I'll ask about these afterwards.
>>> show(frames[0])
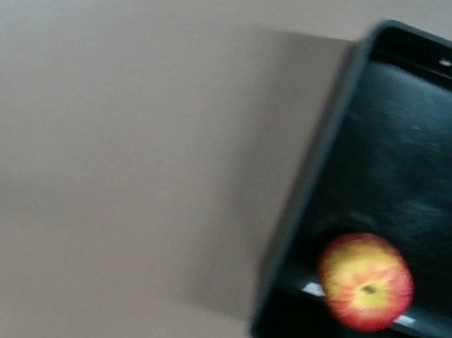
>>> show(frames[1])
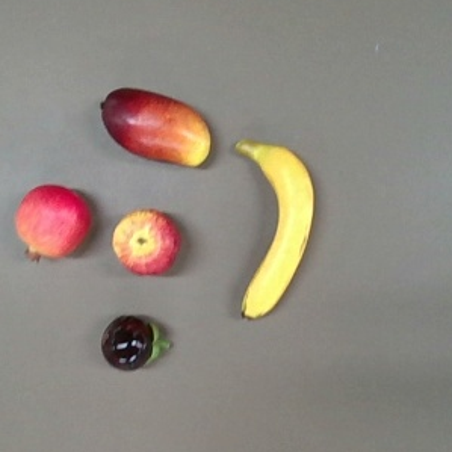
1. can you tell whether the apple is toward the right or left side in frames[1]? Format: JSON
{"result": "left"}
